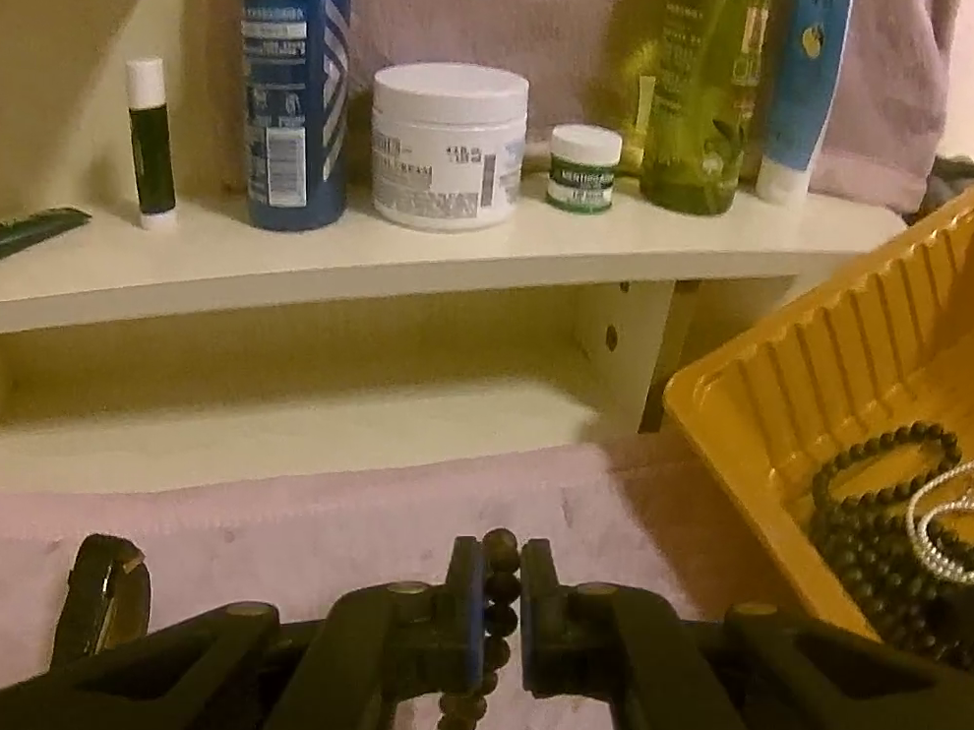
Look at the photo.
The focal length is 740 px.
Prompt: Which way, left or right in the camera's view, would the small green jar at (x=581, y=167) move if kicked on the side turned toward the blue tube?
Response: left

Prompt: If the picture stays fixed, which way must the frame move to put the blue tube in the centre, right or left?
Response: right

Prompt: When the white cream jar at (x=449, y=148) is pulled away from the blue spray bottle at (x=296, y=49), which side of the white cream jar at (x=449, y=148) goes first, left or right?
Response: right

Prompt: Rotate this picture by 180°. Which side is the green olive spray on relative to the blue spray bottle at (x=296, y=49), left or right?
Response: left

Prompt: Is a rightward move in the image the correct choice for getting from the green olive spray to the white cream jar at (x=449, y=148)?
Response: no

